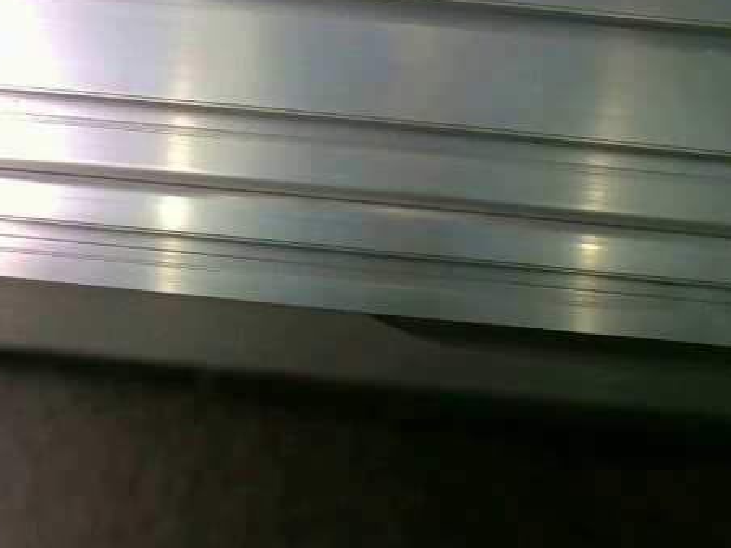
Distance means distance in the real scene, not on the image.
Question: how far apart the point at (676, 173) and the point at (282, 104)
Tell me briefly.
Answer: The distance is about 4.7 inches.

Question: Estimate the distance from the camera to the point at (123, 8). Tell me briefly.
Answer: The depth is 7.4 inches.

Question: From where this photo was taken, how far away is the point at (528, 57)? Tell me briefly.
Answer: I'd estimate 7.5 inches.

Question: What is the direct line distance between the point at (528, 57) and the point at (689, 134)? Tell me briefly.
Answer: That's roughly 2.1 inches.

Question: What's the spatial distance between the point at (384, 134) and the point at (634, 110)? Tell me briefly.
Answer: Around 2.9 inches, point to point.

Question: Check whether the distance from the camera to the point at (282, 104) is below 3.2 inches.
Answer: nope

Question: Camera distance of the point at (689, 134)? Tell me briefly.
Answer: I'd say 7.5 inches.

